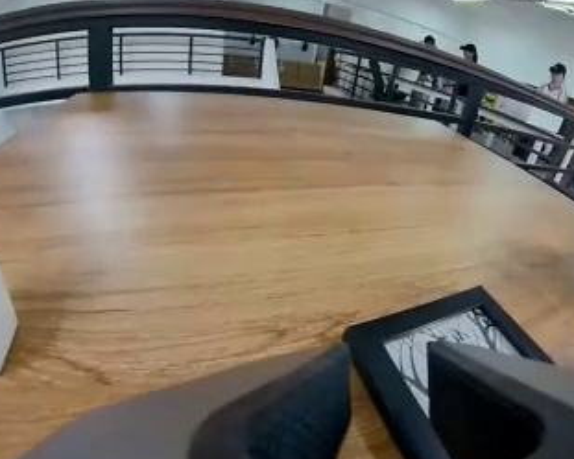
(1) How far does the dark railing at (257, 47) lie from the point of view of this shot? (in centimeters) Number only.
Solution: 492.8
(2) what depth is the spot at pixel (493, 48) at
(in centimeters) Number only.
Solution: 376.7
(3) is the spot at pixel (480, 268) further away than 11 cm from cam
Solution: yep
